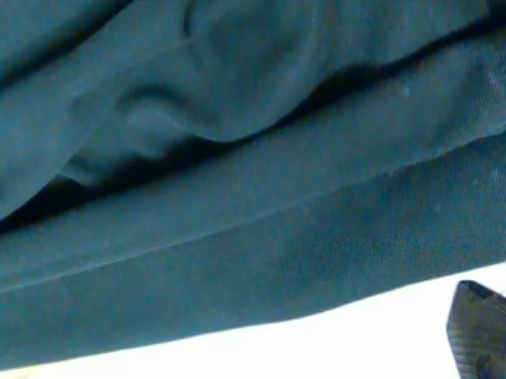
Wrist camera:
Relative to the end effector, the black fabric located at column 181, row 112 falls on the left.
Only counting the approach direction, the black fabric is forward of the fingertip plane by 12 centimeters.
